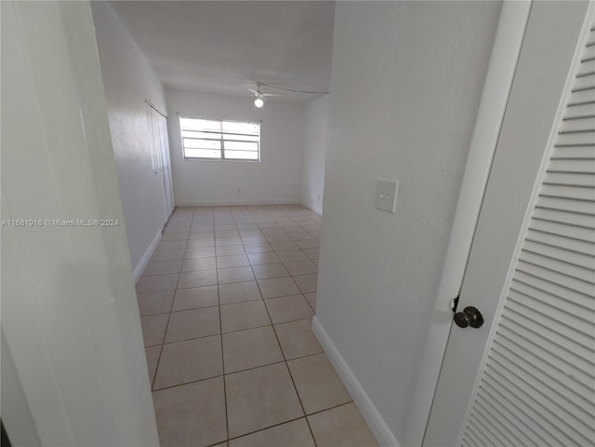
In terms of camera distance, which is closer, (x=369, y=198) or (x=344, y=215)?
(x=369, y=198)

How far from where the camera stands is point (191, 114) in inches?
206

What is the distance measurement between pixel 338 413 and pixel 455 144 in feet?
4.43

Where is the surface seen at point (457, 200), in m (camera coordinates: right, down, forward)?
(0.46, -0.06, 0.70)

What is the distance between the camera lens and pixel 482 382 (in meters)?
0.68

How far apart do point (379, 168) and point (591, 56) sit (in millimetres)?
622

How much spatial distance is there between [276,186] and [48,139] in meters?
6.02

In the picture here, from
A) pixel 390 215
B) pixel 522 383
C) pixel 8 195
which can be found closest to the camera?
pixel 8 195

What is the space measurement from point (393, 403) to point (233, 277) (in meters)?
1.90

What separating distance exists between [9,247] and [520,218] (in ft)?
3.00

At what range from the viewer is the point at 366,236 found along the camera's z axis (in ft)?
3.76

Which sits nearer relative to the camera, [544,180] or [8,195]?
[8,195]

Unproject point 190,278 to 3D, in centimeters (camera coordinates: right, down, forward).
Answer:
(-111, 57, 256)

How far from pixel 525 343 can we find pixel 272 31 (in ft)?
9.92

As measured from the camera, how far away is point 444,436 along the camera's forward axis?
2.63ft

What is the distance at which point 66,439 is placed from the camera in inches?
16.8

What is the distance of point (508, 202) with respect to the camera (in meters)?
0.58

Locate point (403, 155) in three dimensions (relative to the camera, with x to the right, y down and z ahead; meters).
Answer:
(0.39, -0.25, 0.90)

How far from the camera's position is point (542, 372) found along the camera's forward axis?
55cm

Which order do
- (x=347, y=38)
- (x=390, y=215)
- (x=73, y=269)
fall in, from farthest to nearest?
(x=347, y=38), (x=390, y=215), (x=73, y=269)

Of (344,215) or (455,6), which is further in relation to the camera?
(344,215)

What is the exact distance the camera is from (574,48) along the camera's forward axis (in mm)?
458

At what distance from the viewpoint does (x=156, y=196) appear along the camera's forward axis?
3.62 m
